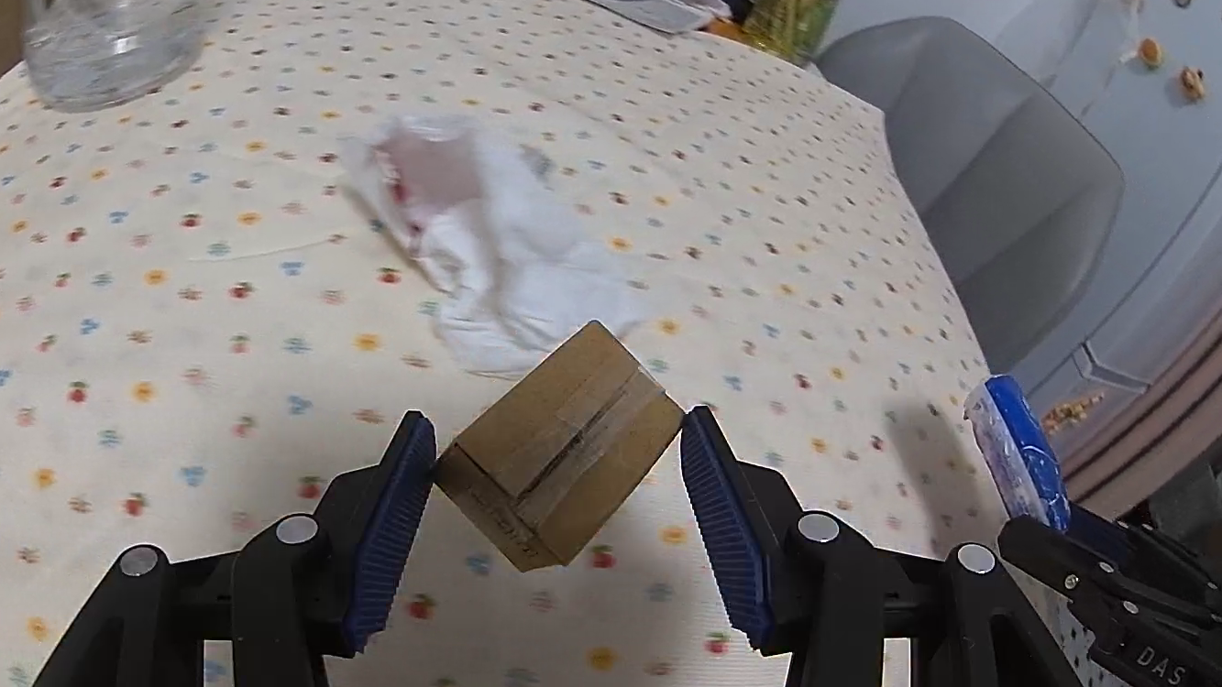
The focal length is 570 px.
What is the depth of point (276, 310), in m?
0.181
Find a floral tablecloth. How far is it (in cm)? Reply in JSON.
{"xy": [95, 334], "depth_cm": 14.9}
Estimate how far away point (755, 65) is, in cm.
48.9
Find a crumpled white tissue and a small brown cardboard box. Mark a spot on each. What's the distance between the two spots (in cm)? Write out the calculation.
Crumpled white tissue: pixel (500, 252), depth ~ 17.6 cm
Small brown cardboard box: pixel (562, 473), depth ~ 10.2 cm
Gap in the image plane ~ 4.9 cm
Depth gap = 17.6 - 10.2 = 7.4 cm
Distance = sqrt(gap in the image plane**2 + depth gap**2) = sqrt(4.9**2 + 7.4**2) = 8.9 cm
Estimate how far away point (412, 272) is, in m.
0.210
